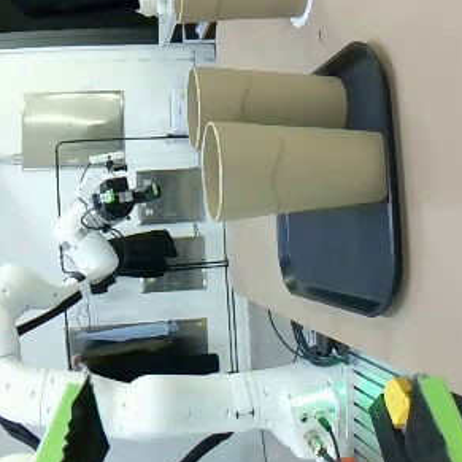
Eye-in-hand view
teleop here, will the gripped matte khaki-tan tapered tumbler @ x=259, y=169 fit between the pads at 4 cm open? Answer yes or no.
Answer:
no
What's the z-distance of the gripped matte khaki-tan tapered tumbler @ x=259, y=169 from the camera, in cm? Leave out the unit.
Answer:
45.6
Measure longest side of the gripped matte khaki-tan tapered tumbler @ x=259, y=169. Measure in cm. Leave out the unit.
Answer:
16.7
